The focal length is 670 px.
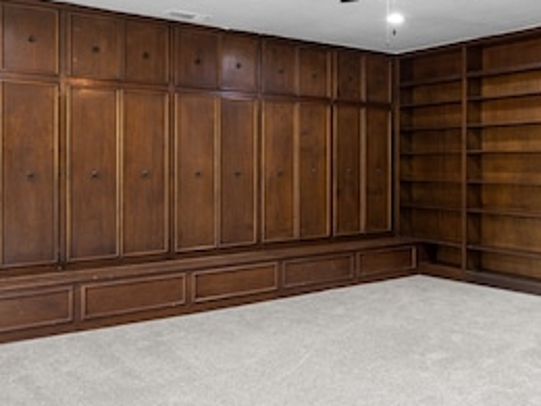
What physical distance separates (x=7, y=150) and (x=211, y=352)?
230cm

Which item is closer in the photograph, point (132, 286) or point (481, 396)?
point (481, 396)

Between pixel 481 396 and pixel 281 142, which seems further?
pixel 281 142

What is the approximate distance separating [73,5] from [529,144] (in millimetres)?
4275

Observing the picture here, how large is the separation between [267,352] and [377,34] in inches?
135

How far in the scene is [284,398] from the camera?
3.65m

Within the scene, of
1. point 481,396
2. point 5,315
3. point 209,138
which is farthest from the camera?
point 209,138

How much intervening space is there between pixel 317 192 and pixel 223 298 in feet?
5.61

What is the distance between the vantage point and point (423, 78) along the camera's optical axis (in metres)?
7.44

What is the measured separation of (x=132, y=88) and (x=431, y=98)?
3.28 meters

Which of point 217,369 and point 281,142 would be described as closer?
point 217,369

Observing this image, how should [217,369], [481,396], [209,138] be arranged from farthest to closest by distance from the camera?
[209,138]
[217,369]
[481,396]

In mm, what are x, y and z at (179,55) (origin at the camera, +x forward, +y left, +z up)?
(6239, 779, 1342)

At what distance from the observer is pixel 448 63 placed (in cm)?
712

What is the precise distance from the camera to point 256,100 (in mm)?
6669

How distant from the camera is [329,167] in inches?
284

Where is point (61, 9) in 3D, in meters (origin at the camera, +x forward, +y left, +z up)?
(5.66, 1.62, 1.55)

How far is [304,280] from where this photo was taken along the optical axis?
648 centimetres

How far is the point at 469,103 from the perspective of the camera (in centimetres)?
684

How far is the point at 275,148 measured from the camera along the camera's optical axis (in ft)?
22.3

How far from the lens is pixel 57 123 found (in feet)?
18.7

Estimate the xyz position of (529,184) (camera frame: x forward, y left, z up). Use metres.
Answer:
(6.29, -2.56, 0.18)

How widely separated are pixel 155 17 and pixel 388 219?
341cm
